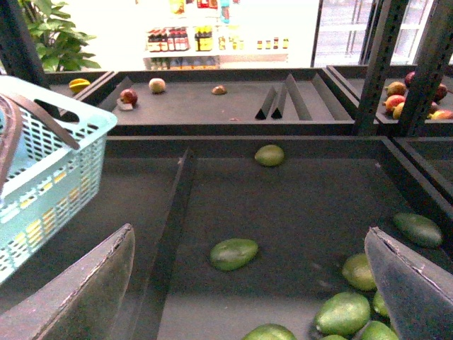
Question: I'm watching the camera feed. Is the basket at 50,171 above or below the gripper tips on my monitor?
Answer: above

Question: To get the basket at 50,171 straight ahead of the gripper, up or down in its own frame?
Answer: down

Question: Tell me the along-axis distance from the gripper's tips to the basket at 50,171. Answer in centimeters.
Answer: 28.4 cm

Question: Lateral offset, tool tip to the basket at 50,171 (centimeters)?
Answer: 27.1 cm to the left

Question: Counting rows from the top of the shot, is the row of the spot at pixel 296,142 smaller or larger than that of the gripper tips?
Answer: smaller

